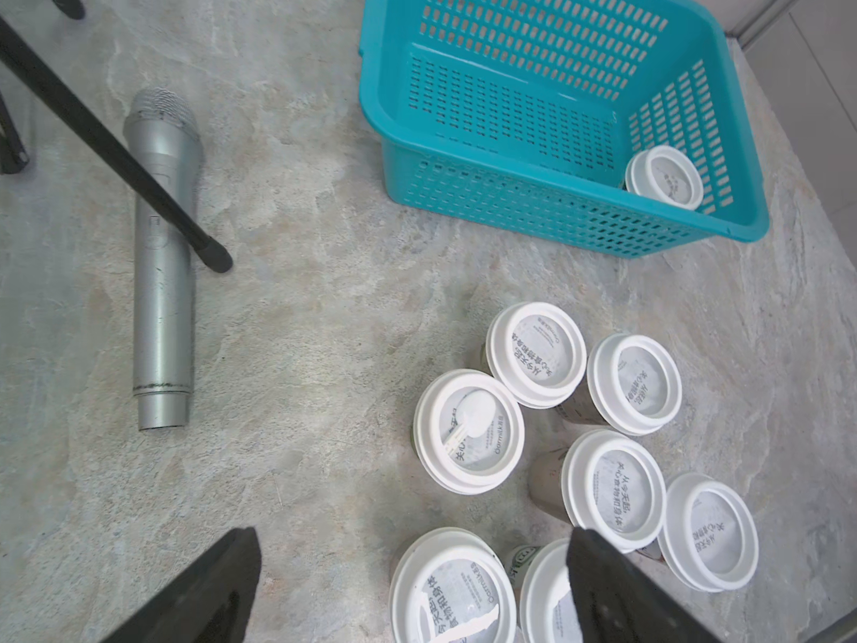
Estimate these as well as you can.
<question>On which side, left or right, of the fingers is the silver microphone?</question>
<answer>left</answer>
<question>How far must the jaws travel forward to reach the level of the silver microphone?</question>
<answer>223 millimetres</answer>
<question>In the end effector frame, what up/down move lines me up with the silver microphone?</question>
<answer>up by 94 millimetres</answer>
